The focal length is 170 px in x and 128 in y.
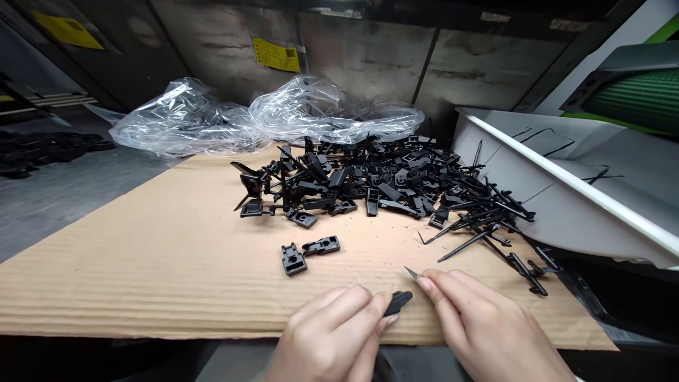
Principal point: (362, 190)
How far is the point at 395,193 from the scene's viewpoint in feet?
0.799

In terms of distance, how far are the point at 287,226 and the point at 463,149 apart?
41.7 centimetres

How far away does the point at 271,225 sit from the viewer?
21.3 cm

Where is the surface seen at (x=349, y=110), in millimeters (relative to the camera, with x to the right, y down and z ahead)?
(-33, -264, 420)

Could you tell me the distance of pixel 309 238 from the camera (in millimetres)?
203

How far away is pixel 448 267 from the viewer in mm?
186

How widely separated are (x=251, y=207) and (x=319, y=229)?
3.40 inches

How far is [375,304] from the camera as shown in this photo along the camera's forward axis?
0.418 ft

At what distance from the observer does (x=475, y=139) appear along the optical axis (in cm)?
34.9

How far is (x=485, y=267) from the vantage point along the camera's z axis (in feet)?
0.626

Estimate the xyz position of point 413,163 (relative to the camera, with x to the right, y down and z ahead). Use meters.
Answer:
(0.089, -0.064, 0.296)

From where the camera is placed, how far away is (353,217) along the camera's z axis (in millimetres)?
234

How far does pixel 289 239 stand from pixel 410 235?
149 mm

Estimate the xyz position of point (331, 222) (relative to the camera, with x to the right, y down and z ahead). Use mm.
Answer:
(-42, 57, 224)

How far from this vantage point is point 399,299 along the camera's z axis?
0.469 ft

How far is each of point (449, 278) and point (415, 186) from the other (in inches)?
6.10

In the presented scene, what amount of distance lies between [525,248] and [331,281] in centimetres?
24.8
